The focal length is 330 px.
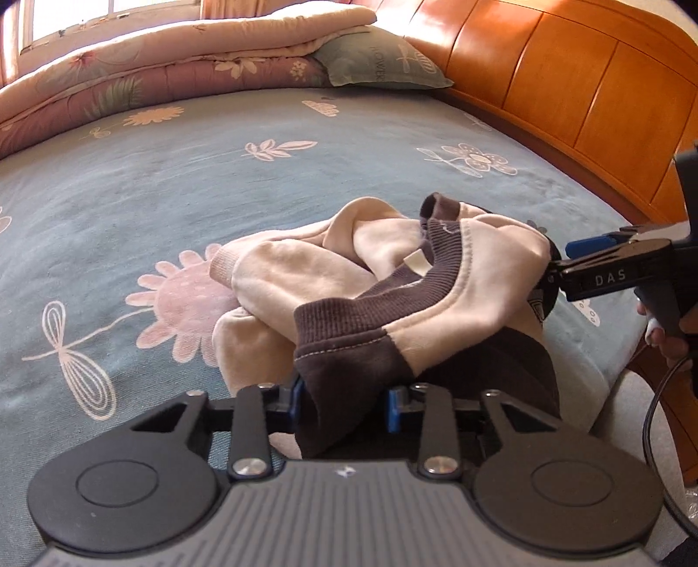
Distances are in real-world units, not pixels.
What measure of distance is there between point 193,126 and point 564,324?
0.685 m

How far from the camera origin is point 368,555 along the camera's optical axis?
39mm

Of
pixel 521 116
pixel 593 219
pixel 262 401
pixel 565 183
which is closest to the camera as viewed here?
pixel 262 401

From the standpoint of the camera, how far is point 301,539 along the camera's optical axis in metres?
0.043

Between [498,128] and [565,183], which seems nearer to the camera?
[565,183]

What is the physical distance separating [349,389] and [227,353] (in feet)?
0.306

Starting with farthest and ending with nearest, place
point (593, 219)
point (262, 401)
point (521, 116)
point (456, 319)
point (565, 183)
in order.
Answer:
point (521, 116), point (565, 183), point (593, 219), point (456, 319), point (262, 401)

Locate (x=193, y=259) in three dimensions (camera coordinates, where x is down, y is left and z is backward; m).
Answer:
(-0.034, 0.143, -0.282)

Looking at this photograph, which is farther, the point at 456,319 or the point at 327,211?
the point at 327,211

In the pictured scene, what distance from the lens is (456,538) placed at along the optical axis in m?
0.042

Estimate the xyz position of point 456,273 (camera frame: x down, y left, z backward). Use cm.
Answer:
(-1.0, -4.9, -13.9)

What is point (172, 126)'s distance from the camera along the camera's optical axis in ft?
1.714

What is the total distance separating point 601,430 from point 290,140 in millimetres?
585

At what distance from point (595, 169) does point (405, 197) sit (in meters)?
0.621

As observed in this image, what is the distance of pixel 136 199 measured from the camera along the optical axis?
339mm

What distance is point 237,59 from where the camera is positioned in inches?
27.95

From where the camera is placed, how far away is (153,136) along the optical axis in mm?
481

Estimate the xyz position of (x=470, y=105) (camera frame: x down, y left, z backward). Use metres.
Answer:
(-0.611, -0.402, -0.867)

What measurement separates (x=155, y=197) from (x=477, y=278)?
38.1 centimetres

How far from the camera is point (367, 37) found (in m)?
0.785

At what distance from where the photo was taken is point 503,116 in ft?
2.570

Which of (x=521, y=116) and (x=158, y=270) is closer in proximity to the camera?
(x=158, y=270)

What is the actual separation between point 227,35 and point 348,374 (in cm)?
95.8
